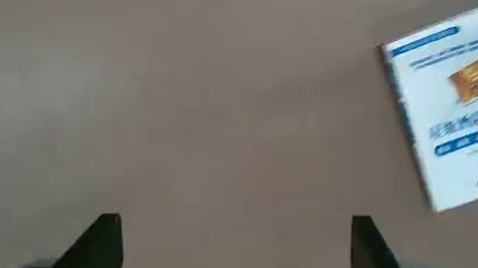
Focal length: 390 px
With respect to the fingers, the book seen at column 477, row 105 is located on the right.
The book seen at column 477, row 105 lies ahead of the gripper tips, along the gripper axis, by 34.5 centimetres.
